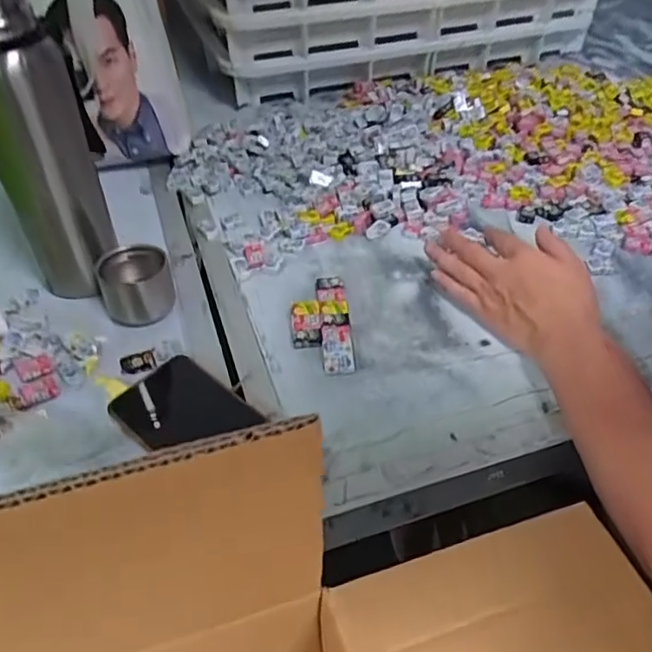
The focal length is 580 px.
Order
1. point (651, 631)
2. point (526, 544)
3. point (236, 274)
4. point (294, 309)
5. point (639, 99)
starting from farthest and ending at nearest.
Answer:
point (639, 99) → point (236, 274) → point (294, 309) → point (526, 544) → point (651, 631)

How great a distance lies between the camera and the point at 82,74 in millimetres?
603

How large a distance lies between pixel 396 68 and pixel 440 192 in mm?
344

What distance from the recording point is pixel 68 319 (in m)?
0.52

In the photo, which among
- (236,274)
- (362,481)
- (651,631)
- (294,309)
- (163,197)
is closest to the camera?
(651,631)

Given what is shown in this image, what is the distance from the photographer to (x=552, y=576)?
1.085 ft

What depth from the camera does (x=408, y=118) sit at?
29.32 inches

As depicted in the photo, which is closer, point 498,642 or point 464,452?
point 498,642

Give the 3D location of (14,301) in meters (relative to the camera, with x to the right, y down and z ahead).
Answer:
(-0.290, -0.023, 0.541)

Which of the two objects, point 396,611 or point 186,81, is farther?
point 186,81

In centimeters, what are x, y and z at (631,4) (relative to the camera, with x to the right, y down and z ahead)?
(59.7, -62.7, 113.4)

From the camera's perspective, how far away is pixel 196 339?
50.8 cm

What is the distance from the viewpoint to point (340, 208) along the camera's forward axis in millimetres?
638

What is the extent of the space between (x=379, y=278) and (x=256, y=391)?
18.3cm

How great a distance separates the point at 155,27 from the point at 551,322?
53.2 cm

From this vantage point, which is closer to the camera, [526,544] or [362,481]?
[526,544]

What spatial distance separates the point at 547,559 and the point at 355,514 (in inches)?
5.09

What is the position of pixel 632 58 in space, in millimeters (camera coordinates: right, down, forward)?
(523, -457, 991)

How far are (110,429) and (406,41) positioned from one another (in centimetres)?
72.3

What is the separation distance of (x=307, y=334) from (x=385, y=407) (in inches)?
3.84

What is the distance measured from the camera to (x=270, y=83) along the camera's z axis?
837 millimetres

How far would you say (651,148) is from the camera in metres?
0.75

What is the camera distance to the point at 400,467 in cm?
42.8
